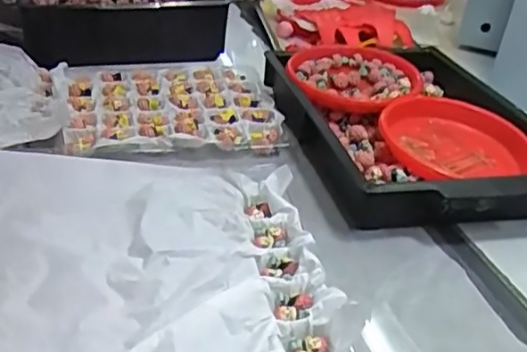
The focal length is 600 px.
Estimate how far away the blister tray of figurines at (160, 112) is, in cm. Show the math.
Endpoints: (64, 124), (283, 118)
Actual size ≈ 29.7 cm
Size in the image = √((283 - 64)² + (124 - 118)²) = 219 px
Depth = focal length · actual size / size in the image = 600 · 29.7 / 219 = 81.4 cm
